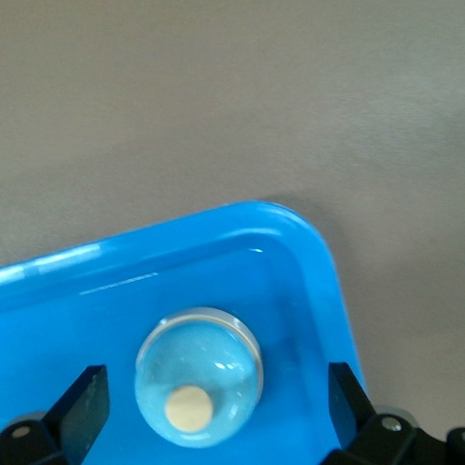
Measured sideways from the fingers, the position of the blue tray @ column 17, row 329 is 11 centimetres left.
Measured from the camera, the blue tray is 20 centimetres away.
